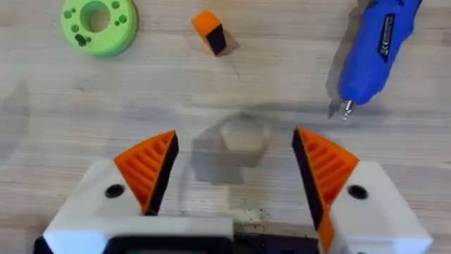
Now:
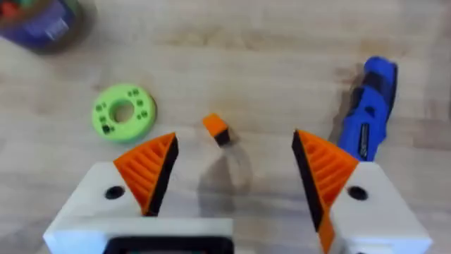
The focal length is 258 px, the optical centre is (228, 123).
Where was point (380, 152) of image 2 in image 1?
[404, 51]
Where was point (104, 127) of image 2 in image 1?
[78, 38]
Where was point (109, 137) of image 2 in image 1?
[85, 50]
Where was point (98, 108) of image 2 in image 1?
[67, 14]
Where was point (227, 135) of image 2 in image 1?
[223, 40]
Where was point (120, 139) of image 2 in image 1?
[98, 52]
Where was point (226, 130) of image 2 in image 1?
[220, 29]
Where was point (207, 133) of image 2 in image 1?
[198, 38]
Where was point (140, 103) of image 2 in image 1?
[116, 5]
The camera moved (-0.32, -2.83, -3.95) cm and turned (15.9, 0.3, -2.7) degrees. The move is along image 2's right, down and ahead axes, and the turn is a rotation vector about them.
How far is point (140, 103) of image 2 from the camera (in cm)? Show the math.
In image 1: (116, 5)
Lens distortion: small
With the camera's turn undone = (116, 5) rotated by (-15.9, -0.3, 2.7) degrees = (127, 79)
Parallax in y = 79 - 103 = -24 px
Pixels from centre = 79 - 123 = -44 px
Depth = (focal length * move down - pixels from centre * move ahead) / parallax = (258 * (-2.83) - (-44) * (-3.95)) / (-24) = (-730.14 - 173.8) / (-24) = -903.94 / (-24) = 37.7 cm
